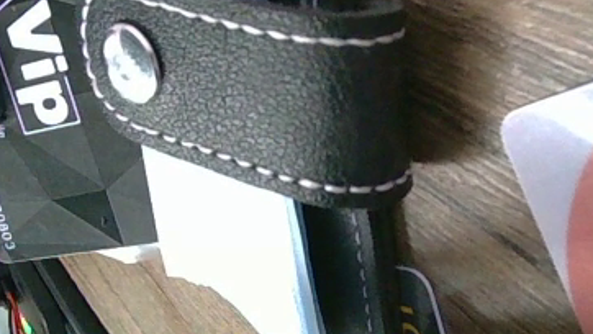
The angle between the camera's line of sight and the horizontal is 31 degrees.
